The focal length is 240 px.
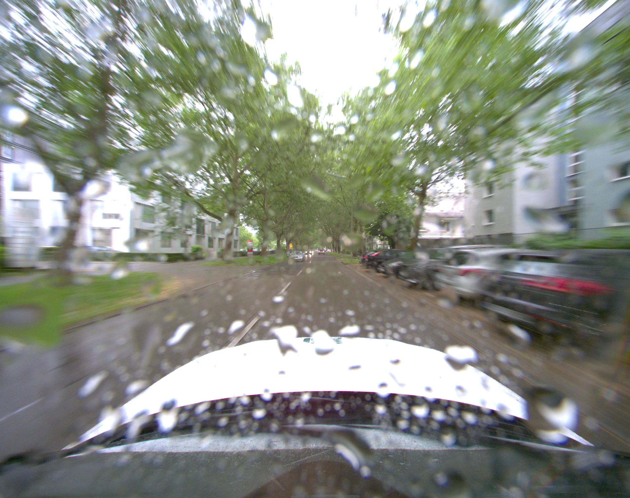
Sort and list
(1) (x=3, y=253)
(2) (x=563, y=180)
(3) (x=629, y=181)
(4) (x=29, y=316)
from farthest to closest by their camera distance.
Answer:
(2) (x=563, y=180) > (3) (x=629, y=181) > (1) (x=3, y=253) > (4) (x=29, y=316)

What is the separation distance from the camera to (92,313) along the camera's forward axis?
18.8 ft

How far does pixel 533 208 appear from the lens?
20012 mm

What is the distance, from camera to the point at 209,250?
4846cm

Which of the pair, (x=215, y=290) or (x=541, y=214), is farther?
(x=541, y=214)

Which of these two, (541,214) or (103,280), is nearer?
(103,280)

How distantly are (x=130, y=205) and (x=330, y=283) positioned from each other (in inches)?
1269

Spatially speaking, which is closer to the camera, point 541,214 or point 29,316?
point 29,316

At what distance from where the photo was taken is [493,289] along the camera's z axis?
412 centimetres

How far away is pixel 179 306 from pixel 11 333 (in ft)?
9.84

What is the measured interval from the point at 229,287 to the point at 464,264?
898cm

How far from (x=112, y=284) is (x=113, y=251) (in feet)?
54.2

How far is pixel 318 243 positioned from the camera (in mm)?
24424

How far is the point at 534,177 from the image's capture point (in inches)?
788

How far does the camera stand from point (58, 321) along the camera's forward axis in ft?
16.6

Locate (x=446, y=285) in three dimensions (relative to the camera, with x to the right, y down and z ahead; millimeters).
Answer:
(3499, 1034, 6470)

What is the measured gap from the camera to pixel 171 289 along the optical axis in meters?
9.46

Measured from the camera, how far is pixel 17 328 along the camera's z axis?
461 centimetres

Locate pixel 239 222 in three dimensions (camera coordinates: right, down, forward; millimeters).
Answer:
(-17572, -5406, 52065)

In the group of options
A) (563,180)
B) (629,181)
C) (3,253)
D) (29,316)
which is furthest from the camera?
(563,180)

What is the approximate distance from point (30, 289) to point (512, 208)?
29375 millimetres

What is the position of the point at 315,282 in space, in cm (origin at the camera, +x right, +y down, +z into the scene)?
(-20, 157, 1084)

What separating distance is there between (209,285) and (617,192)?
78.5 feet
